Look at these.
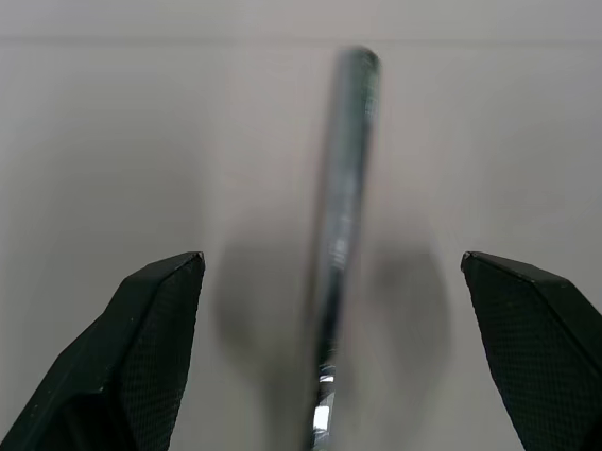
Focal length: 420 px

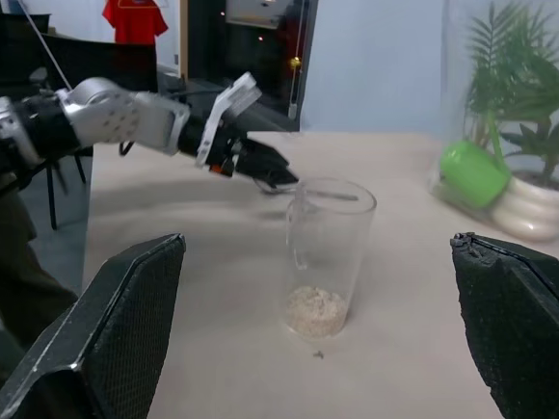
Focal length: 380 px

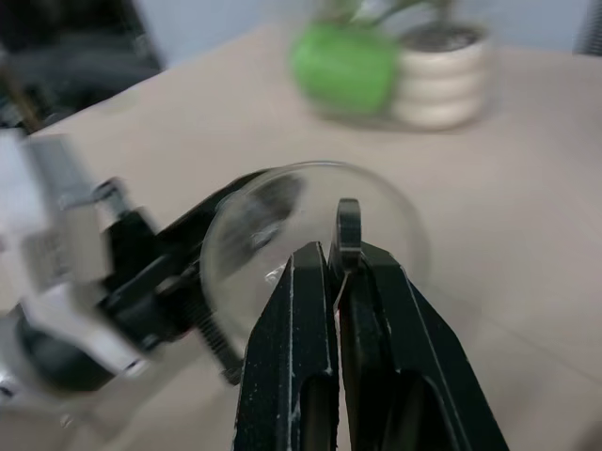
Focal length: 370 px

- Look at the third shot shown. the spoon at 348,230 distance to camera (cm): 7
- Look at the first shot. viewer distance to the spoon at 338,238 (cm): 11
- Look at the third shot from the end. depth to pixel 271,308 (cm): 11
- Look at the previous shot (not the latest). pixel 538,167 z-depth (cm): 48
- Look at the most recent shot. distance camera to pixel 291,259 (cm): 8
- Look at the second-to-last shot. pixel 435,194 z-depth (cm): 59
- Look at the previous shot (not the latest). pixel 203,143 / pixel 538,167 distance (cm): 42
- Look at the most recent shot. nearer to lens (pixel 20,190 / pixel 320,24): pixel 20,190
